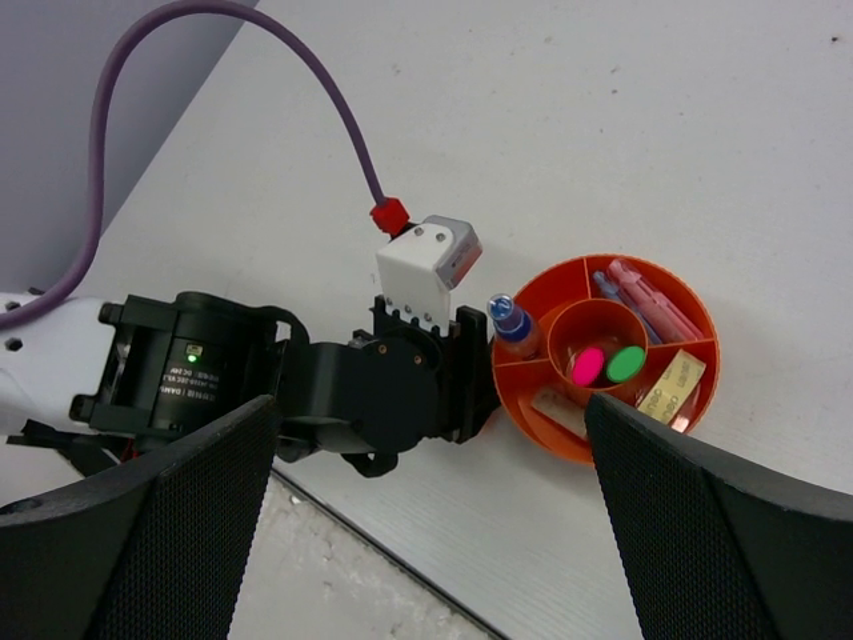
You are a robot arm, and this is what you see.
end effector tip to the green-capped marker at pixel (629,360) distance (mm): 204
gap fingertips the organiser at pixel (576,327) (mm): 236
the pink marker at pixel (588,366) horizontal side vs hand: right
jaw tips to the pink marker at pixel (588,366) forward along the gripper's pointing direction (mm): 106
